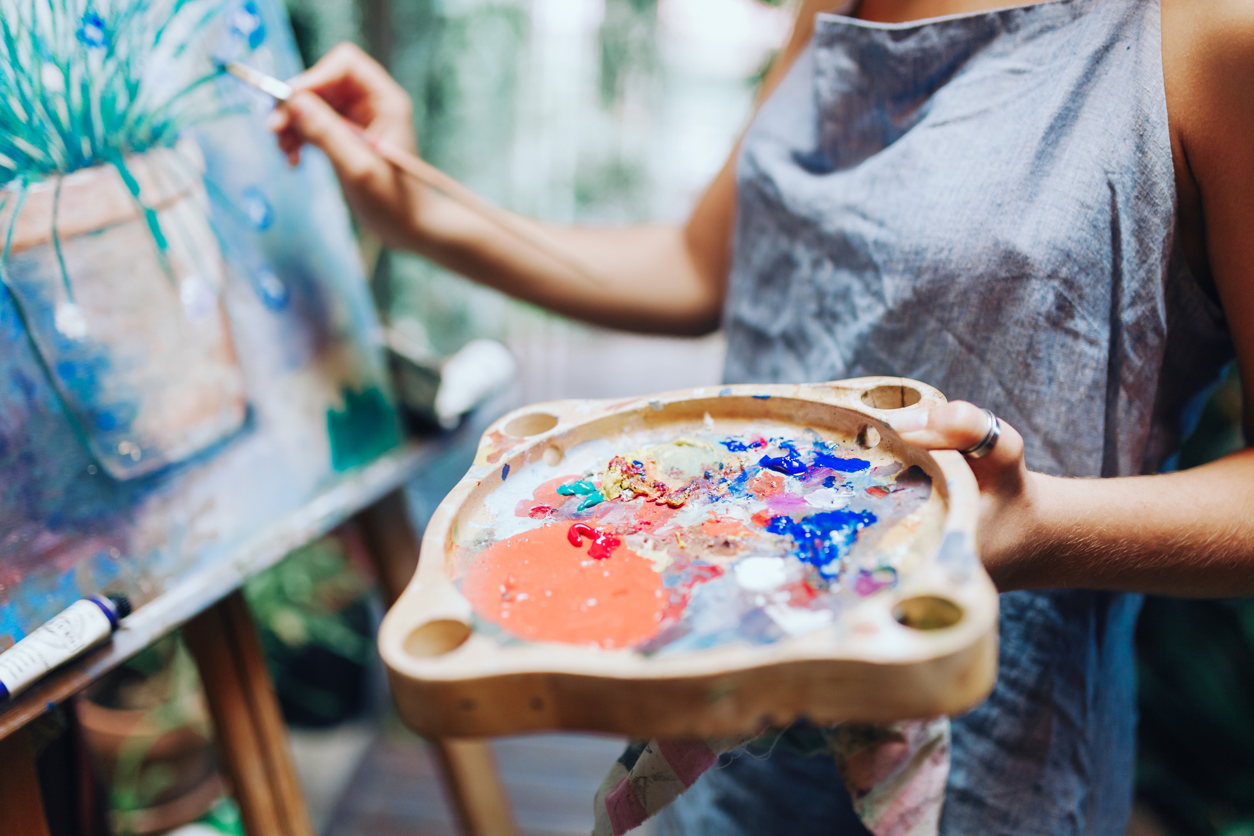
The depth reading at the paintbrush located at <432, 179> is 0.53 m.
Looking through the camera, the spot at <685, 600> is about 0.31 m away.
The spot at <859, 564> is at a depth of 0.31 m.
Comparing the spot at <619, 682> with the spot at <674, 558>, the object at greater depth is the spot at <674, 558>.
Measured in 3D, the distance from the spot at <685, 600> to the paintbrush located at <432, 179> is 0.33 m.
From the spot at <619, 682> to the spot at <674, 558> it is 0.07 m.
